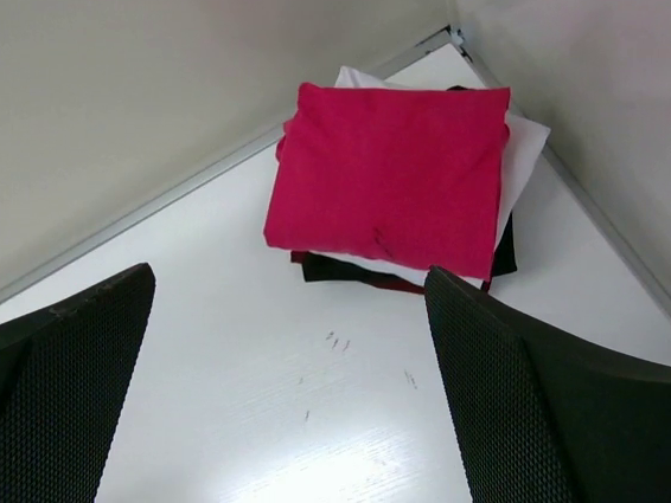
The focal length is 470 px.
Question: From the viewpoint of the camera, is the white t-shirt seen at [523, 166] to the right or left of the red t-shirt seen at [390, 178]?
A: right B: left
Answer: A: right

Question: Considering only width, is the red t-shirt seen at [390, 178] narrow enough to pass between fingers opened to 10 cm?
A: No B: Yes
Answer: A: No

